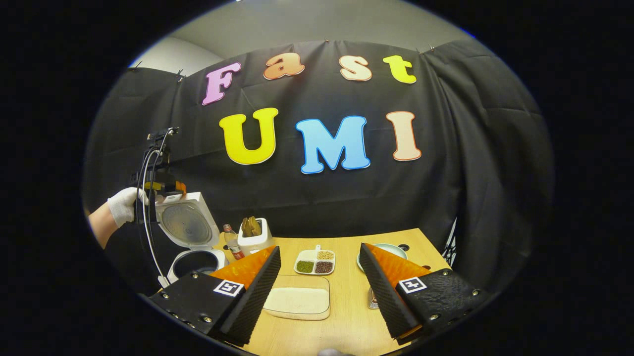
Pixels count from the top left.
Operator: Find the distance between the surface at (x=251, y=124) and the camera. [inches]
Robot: The surface at (x=251, y=124) sits about 28.8 in away.
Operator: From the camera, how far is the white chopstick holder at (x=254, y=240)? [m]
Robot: Its depth is about 0.515 m.
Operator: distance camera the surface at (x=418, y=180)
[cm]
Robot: It's 76.3 cm away.
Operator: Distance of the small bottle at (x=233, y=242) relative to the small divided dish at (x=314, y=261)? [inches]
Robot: About 13.4 in apart.
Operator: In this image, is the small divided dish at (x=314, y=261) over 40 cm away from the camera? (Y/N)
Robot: Y
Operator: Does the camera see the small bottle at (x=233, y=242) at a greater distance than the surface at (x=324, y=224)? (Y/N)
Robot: N
